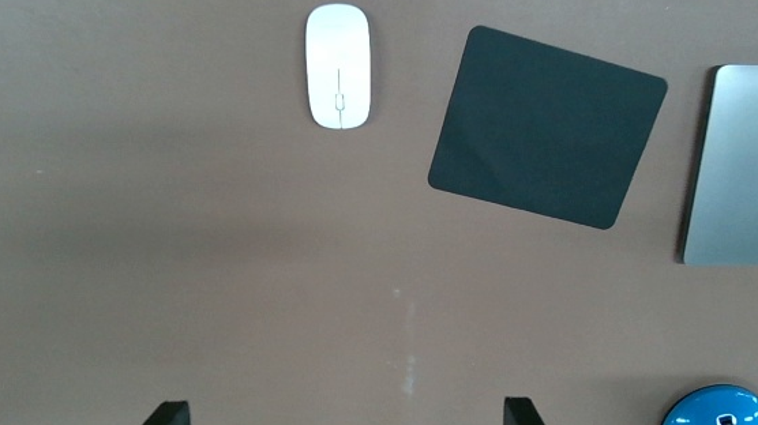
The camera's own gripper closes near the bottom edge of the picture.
<question>Which side of the fingers is the mouse on, and how far over? A rough figure will do.</question>
<answer>31 millimeters to the left</answer>
<question>Along the approach direction, how far must the gripper still advance to reach the mouse? A rough figure will do.</question>
<answer>337 millimeters</answer>
